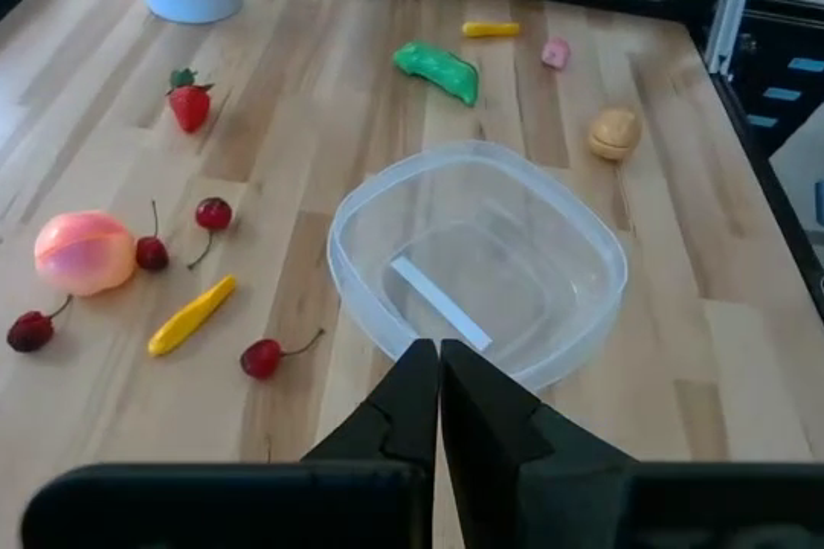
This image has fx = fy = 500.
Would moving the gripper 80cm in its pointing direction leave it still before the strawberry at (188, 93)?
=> No
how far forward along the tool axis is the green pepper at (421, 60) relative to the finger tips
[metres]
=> Roughly 0.418m ahead of the tips.
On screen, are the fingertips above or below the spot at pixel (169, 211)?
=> The fingertips appear below the spot at pixel (169, 211) in the picture.
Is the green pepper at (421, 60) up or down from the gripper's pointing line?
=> The gripper should go up.
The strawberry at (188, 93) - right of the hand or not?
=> No
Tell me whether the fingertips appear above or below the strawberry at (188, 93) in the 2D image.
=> In the 2D image, the fingertips are below the strawberry at (188, 93).
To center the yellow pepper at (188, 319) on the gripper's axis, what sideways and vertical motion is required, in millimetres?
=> Move 142mm to the left and 72mm down.
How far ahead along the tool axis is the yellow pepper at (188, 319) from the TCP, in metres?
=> Around 0.182m forward.
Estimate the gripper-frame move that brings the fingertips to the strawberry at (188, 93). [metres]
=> You'd move 0.181m to the left, 0.061m up and 0.324m forward.
